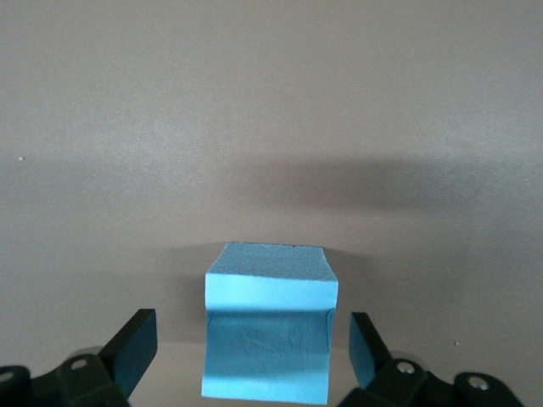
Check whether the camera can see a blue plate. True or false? False.
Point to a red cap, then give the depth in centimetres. The camera can't see the red cap from here.
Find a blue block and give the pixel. (267, 326)
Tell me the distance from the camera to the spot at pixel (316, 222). About 20.2 cm.
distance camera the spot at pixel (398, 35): About 18.9 cm.
